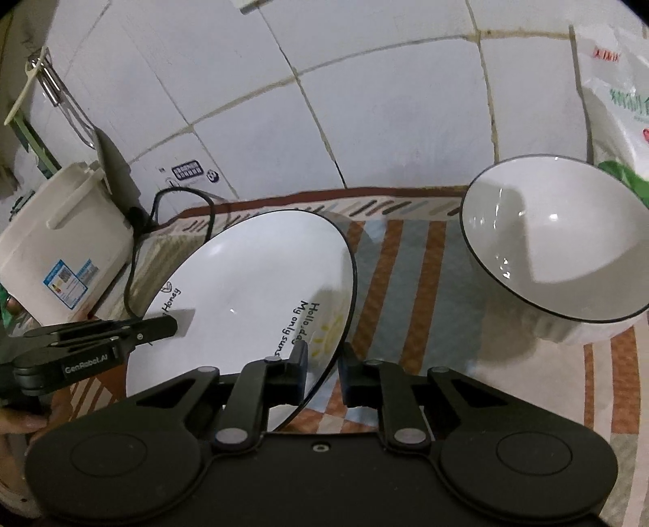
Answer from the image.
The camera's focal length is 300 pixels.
Out of point (61, 305) and point (127, 340), closest to the camera is point (127, 340).
Measured from the camera, point (329, 49) is nineteen centimetres away.
Of the two, point (256, 166) and point (447, 177), the farther is point (256, 166).
distance from point (447, 177) to point (127, 340) is roughly thirty centimetres
distance from point (256, 166) to point (329, 49) is roughly sixteen centimetres
The depth of point (385, 171) is twenty-seven centimetres.
